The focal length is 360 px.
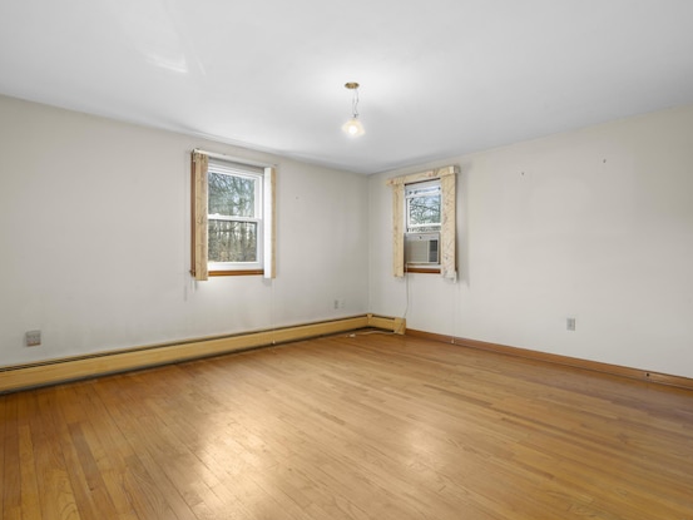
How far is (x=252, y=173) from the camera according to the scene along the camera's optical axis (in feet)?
15.4

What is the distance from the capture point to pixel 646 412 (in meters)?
2.70

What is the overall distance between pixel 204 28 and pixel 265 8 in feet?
1.44

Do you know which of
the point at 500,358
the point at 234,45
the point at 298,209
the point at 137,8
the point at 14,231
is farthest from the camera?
the point at 298,209

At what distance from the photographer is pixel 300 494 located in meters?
1.73

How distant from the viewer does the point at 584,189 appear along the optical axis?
3.82 metres

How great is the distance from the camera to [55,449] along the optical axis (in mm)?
2143

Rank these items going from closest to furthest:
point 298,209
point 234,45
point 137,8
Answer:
point 137,8, point 234,45, point 298,209

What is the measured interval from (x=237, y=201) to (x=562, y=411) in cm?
402

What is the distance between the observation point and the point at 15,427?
2.41 meters

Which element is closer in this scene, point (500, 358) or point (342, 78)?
point (342, 78)

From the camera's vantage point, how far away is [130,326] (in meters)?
3.70

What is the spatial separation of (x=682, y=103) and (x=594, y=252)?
147cm

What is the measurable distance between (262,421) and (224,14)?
8.41 ft

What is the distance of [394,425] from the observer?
2.47 m

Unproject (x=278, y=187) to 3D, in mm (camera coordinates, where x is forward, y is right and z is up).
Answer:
(4955, -921, 989)

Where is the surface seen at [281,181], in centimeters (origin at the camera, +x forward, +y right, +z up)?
(498, -89, 108)

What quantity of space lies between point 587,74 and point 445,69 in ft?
3.53

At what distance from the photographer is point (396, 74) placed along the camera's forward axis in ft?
8.95

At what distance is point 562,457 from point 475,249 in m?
2.95

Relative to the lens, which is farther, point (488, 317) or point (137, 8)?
point (488, 317)

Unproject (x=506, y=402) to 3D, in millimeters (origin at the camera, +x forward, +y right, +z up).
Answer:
(2872, 1262, -1124)

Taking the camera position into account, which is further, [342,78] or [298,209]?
[298,209]
